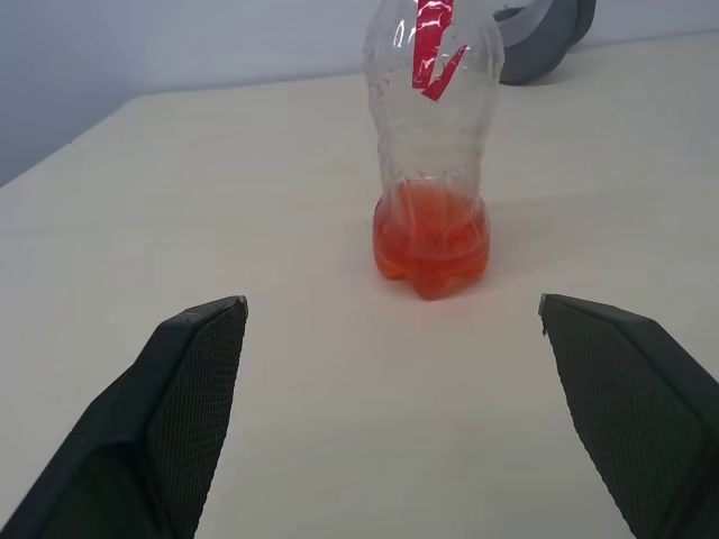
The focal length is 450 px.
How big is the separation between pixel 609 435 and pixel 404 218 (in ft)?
0.481

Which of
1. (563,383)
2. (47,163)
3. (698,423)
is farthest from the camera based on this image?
(47,163)

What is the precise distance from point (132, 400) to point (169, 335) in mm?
14

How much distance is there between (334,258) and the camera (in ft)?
0.850

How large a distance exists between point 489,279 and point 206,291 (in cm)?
15.4

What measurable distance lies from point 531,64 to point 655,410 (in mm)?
469

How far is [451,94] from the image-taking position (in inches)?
6.73

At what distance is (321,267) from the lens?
0.253 meters

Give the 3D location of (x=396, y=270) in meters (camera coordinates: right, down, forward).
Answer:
(0.018, -0.001, 0.223)

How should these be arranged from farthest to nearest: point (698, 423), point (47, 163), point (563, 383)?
point (47, 163) → point (563, 383) → point (698, 423)

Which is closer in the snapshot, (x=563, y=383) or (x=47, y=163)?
(x=563, y=383)

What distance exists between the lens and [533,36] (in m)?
0.438

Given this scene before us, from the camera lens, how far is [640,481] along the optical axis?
0.068m

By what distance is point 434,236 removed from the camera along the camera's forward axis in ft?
0.679

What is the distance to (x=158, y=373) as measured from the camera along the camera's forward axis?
0.213 feet

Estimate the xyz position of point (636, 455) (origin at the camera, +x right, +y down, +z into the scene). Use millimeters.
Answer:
(43, 29, 68)

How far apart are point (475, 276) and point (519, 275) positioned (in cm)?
2.7

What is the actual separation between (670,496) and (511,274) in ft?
0.579

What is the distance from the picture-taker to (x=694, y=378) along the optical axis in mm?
63

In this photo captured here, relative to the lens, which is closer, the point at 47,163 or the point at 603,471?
the point at 603,471

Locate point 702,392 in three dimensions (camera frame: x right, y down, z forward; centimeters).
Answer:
(4.8, 1.7, 6.1)

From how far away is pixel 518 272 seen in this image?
0.766 feet
